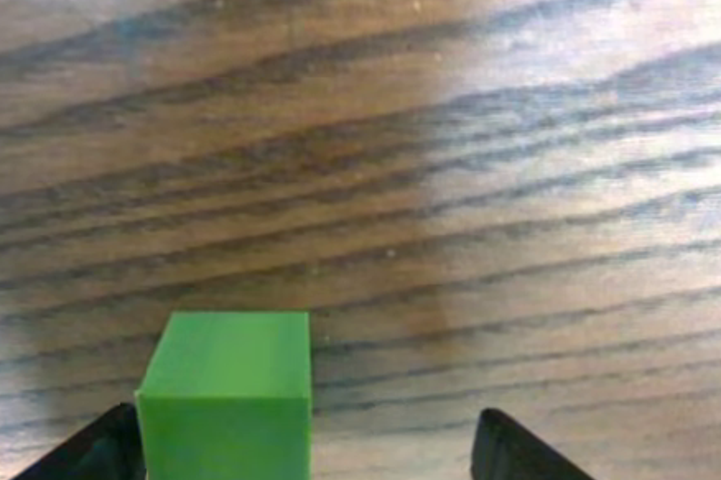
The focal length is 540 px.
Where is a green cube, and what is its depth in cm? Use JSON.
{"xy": [226, 416], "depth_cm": 7.8}
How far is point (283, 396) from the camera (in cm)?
7.8
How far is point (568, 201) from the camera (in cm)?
9.6
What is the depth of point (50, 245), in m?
0.097
